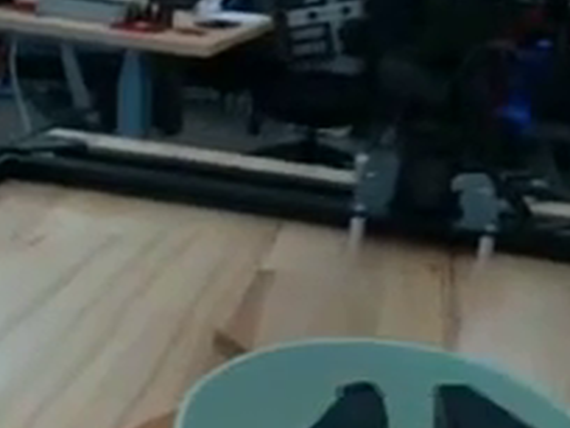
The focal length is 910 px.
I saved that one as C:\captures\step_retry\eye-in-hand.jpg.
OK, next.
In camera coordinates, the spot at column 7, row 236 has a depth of 26.9 inches.
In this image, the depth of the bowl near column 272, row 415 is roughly 13.9 inches.
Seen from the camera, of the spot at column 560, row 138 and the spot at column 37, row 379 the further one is the spot at column 560, row 138.
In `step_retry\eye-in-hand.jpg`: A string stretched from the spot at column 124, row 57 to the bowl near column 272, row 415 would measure 76.0 inches.
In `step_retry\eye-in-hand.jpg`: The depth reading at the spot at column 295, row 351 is 14.3 inches.
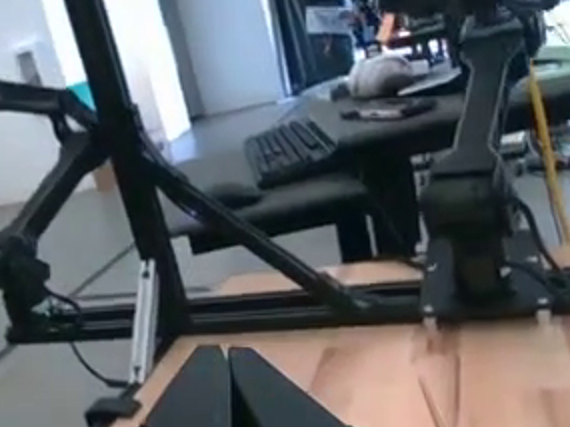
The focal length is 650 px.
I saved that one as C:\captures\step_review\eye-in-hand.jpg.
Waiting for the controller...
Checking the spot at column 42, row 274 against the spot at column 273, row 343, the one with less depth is the spot at column 273, row 343.
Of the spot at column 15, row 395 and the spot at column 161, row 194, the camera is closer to the spot at column 161, row 194.
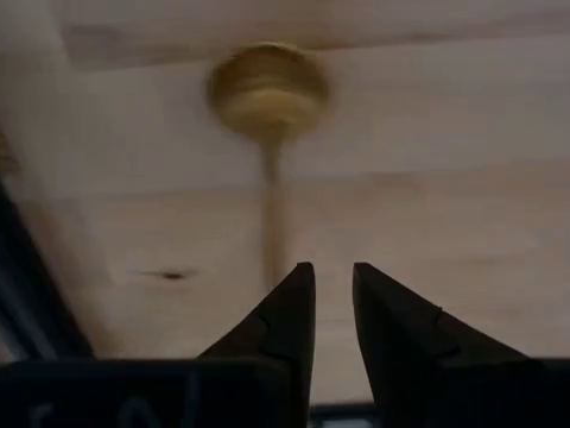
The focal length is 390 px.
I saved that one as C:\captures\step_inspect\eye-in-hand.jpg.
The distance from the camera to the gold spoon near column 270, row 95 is 5.4 inches.
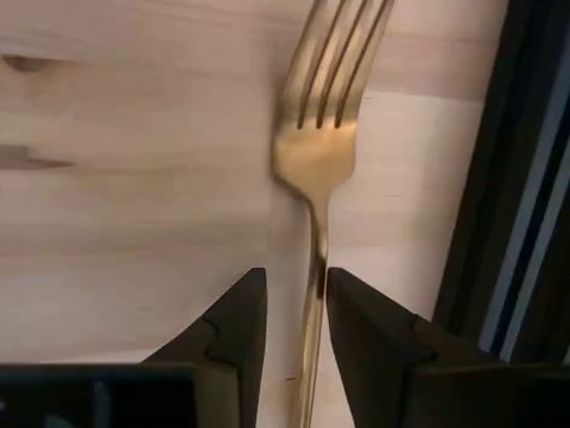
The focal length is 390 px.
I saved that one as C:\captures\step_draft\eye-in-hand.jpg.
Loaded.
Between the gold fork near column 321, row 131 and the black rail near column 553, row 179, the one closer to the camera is the gold fork.
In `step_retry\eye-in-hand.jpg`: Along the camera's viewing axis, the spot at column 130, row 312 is 22.9 inches out.
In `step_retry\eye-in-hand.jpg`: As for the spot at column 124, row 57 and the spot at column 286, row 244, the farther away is the spot at column 124, row 57.
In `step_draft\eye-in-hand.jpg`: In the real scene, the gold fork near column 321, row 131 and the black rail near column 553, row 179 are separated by 3.7 inches, point to point.
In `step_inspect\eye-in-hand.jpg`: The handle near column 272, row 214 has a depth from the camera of 6.8 inches.
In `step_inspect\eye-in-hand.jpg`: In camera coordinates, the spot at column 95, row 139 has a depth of 6.1 inches.
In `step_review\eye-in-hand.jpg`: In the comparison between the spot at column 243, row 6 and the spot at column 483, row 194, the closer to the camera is the spot at column 483, row 194.
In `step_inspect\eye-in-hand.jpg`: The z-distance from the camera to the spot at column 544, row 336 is 8.3 inches.
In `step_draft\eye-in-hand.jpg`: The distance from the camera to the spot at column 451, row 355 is 2.4 inches.
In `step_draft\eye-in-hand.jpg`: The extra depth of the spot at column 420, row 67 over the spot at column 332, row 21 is 1.2 inches.
